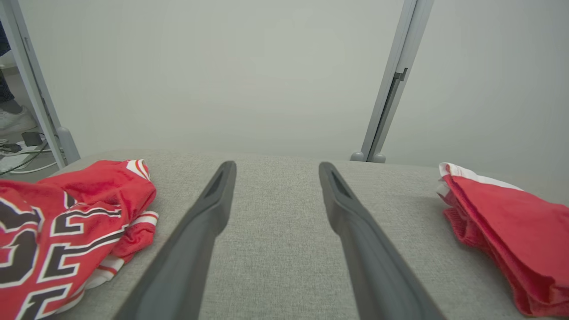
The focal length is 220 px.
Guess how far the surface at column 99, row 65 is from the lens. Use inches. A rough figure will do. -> around 23 inches
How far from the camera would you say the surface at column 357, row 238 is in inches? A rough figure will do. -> around 3 inches
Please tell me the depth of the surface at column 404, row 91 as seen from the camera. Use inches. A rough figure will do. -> around 24 inches
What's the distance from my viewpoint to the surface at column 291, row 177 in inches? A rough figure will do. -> around 13 inches
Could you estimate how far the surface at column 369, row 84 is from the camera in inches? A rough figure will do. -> around 24 inches
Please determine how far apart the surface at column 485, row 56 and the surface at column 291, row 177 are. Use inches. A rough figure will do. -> around 25 inches
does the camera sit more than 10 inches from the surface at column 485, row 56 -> yes
